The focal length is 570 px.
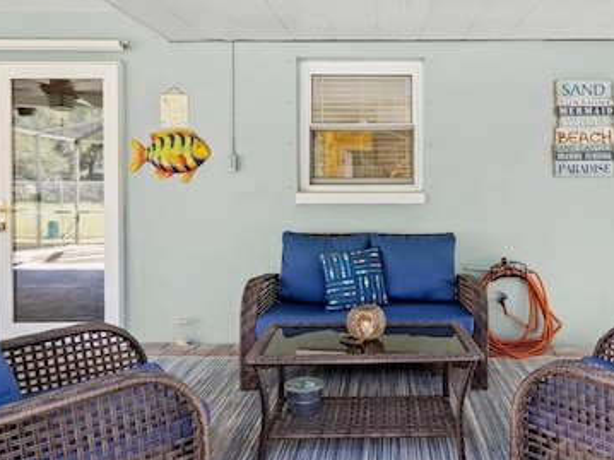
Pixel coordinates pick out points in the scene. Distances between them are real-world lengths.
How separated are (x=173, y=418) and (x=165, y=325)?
2878 millimetres

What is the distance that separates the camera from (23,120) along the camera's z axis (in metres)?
4.85

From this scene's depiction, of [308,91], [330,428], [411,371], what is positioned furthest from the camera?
[308,91]

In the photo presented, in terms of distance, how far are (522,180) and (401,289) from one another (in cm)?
140

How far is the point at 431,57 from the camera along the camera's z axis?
4.41m

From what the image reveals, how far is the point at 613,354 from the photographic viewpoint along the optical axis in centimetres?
234

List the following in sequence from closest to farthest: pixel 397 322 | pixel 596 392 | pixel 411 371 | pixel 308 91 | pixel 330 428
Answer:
pixel 596 392, pixel 330 428, pixel 397 322, pixel 411 371, pixel 308 91

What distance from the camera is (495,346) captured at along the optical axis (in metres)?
4.15

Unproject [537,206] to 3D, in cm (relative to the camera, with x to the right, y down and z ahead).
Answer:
(183, -19, 429)

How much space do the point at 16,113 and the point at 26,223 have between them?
85 cm

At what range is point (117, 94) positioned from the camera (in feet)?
15.5

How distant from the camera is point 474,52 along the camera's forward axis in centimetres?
436

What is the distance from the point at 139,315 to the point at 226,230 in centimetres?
98

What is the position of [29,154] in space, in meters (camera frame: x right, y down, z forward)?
(-2.12, -0.57, 4.84)

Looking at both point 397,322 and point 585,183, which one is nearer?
point 397,322

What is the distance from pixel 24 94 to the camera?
486 centimetres

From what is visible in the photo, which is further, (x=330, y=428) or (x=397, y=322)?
(x=397, y=322)

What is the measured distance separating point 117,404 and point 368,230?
290 centimetres

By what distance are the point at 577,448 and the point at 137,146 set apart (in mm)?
3919

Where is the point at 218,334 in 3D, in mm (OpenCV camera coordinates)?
(-690, 844, 4680)

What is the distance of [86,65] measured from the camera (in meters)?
4.78

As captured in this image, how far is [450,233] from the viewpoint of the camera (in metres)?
4.32

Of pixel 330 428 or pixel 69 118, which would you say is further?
pixel 69 118
